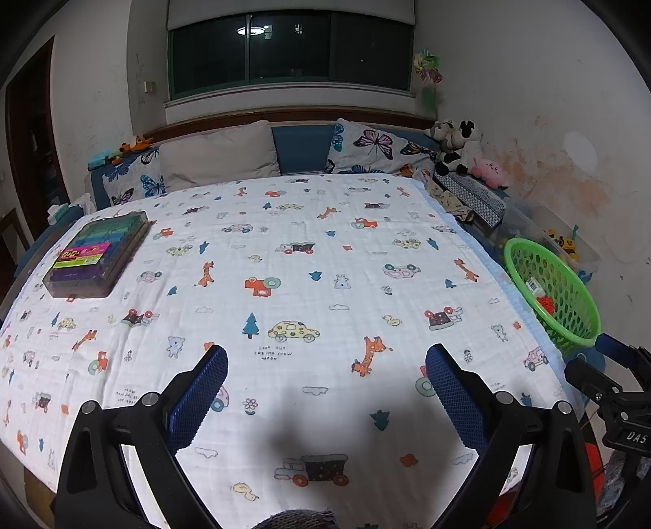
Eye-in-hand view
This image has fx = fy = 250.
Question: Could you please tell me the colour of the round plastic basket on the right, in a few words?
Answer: Bright green

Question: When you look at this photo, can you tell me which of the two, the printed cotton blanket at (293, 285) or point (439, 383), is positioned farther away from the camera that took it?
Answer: printed cotton blanket at (293, 285)

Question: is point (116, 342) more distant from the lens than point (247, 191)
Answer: No.

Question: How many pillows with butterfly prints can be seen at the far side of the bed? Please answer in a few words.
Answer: Two pillows

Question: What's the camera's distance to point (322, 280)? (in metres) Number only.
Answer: 0.306

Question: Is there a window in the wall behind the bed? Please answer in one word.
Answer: Yes

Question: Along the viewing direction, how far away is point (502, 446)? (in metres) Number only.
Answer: 0.042

